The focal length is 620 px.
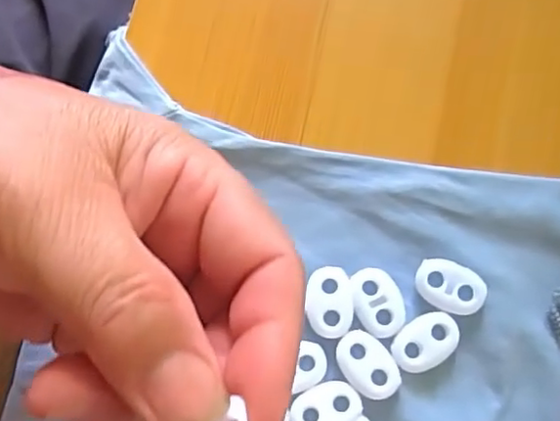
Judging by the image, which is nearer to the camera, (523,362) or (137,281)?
(137,281)

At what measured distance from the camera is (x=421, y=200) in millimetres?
205

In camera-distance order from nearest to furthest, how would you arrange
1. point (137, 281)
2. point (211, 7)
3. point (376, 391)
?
point (137, 281), point (376, 391), point (211, 7)

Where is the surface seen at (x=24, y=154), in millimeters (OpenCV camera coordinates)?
(-54, -12, 132)

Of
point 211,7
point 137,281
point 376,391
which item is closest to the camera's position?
point 137,281

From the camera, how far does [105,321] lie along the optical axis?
0.12 metres

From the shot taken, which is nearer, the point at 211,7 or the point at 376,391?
the point at 376,391

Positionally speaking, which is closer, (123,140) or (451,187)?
(123,140)

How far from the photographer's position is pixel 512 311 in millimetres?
198

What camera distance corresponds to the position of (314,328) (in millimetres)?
198

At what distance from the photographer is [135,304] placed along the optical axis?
12.6 centimetres

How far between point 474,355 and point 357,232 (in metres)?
0.05

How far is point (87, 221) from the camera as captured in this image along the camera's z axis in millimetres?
130

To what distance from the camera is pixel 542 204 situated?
203mm

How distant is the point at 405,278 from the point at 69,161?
11.5cm

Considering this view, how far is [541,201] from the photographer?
0.20 m

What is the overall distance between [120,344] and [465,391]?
11.7cm

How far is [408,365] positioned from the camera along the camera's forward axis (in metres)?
0.19

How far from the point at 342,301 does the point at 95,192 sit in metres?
0.09

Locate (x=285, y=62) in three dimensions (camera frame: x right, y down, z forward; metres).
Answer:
(0.004, -0.088, 0.371)

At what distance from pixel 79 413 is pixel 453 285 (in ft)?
0.39

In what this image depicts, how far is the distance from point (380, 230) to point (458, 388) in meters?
0.06

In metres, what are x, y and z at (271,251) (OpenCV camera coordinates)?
(-0.002, 0.009, 0.144)
